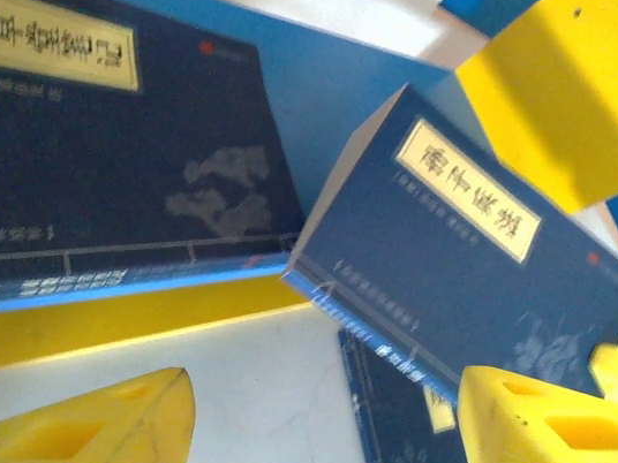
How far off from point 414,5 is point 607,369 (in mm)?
537

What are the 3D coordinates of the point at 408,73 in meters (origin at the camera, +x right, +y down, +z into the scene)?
(0.093, -0.147, 0.416)

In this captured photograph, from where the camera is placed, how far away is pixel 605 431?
6.8cm

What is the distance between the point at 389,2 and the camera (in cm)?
59.8

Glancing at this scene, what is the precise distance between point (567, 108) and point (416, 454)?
351 millimetres

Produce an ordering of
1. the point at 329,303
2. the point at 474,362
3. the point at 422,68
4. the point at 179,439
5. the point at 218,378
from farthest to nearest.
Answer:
the point at 422,68, the point at 218,378, the point at 474,362, the point at 329,303, the point at 179,439

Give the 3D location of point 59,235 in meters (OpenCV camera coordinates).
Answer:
(-0.090, 0.001, 0.165)

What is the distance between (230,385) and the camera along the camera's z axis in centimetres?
35.2

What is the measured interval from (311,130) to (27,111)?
15.9 centimetres

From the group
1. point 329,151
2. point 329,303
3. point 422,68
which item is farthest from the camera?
point 422,68

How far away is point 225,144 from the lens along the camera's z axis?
228 mm

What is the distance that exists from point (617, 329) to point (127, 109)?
0.280 meters

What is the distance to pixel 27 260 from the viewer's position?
0.518 feet

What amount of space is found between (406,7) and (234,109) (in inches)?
18.86

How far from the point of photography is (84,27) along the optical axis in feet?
0.646

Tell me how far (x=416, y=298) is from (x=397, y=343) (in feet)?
0.079

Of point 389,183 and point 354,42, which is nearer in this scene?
point 389,183

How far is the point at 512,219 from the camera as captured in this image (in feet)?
0.812

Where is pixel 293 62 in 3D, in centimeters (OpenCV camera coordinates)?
(-1.1, -11.5, 30.7)

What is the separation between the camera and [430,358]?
0.675 ft

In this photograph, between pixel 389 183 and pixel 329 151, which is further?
pixel 329 151

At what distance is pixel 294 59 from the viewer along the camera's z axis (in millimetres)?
310

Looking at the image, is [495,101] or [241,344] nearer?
[241,344]
